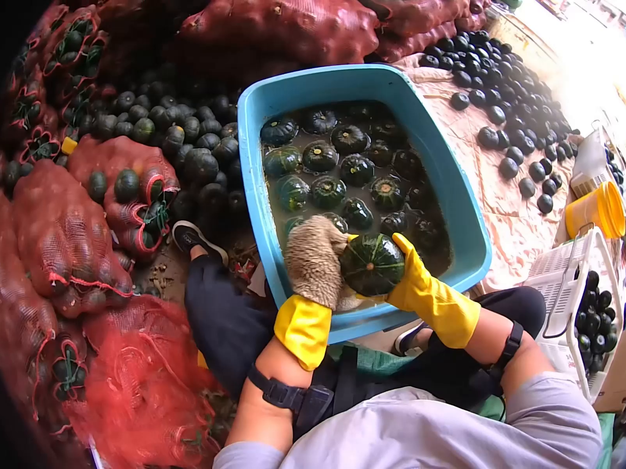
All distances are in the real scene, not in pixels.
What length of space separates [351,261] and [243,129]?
0.354m

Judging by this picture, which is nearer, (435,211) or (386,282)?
(386,282)

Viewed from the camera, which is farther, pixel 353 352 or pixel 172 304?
pixel 172 304

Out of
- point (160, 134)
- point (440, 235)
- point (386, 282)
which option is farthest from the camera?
point (160, 134)

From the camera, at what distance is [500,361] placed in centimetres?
24.7

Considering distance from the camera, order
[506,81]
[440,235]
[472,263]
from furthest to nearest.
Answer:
[506,81] → [440,235] → [472,263]

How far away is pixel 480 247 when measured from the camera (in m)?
0.419

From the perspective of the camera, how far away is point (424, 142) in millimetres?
534

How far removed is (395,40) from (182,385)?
1516 mm

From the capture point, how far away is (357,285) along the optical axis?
343mm

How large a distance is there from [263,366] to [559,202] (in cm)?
142.9

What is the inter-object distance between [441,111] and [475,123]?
181mm

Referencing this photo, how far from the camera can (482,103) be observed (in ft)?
2.659

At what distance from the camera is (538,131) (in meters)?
0.755

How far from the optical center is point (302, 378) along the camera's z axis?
28.6 cm

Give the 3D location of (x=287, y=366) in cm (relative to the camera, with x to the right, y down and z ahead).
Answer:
(-3.8, 17.7, 29.0)

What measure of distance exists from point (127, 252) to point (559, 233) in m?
1.828

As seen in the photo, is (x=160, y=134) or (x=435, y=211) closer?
(x=435, y=211)

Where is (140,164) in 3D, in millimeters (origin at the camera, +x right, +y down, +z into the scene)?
(-564, -218, 603)

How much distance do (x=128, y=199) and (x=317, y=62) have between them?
836mm

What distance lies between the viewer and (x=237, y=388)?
303mm

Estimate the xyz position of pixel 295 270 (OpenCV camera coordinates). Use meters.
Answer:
(-0.025, 0.052, 0.345)

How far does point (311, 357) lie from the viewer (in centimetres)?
30.7
